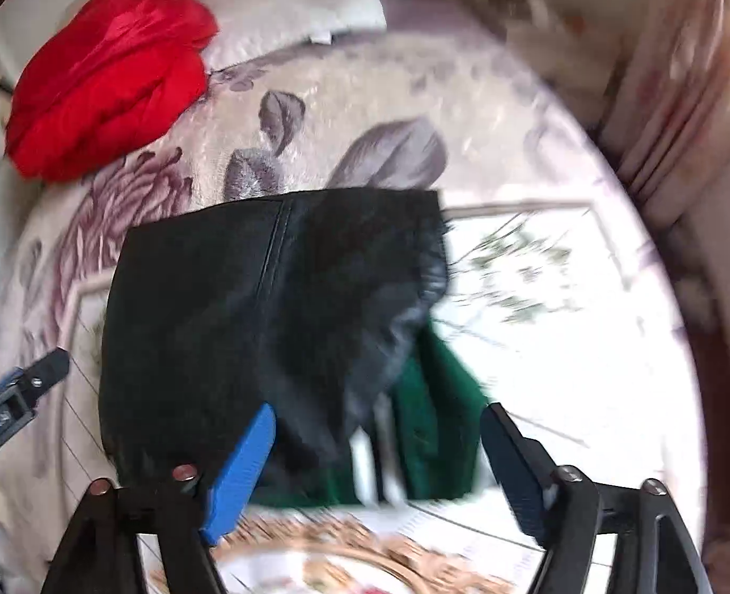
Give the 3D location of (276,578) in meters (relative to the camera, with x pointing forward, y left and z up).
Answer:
(0.237, 0.097, -0.294)

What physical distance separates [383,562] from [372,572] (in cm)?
1.8

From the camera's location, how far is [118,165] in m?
0.660

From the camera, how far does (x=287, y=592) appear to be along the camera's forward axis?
23.0 centimetres

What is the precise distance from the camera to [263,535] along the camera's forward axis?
0.259 m

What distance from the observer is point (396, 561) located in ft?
0.778

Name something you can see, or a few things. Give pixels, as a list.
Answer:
- folded green garment (432, 425)

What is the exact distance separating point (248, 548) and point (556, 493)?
0.339m

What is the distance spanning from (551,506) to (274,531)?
309mm

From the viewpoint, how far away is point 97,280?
19.65 inches

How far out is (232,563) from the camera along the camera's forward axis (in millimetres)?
246

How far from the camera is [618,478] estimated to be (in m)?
0.225

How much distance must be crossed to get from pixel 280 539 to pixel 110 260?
1.997ft

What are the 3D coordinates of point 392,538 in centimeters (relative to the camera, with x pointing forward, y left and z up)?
(25.0, -2.6, -23.1)

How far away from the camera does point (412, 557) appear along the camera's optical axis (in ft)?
0.782
